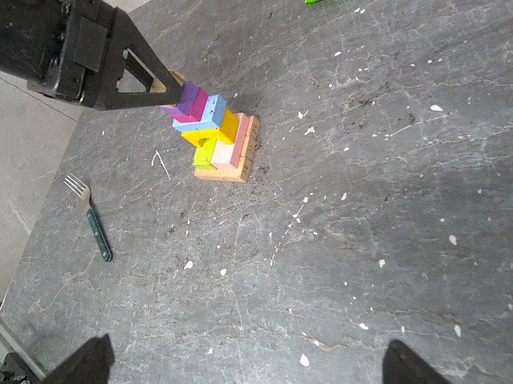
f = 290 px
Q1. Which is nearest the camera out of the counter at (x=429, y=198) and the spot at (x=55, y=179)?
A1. The counter at (x=429, y=198)

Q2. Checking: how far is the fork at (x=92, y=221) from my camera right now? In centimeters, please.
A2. Roughly 45.6 cm

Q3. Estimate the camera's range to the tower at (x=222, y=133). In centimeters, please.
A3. Roughly 29.8 cm

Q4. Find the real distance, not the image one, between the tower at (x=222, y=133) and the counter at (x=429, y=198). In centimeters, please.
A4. Roughly 19.6 cm

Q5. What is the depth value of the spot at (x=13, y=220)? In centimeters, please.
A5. Roughly 63.4 cm

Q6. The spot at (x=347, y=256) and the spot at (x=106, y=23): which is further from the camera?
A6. The spot at (x=347, y=256)

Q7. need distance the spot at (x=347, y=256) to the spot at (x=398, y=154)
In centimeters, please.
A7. Roughly 9.4 cm

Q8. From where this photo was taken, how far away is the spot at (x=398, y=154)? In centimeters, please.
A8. Roughly 24.8 cm

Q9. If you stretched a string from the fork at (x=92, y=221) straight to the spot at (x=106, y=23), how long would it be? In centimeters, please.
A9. Roughly 35.2 cm

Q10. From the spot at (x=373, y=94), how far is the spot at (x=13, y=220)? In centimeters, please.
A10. Roughly 77.6 cm

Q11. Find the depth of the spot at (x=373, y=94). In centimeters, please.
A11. Roughly 27.9 cm

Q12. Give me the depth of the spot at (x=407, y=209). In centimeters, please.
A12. Roughly 23.1 cm

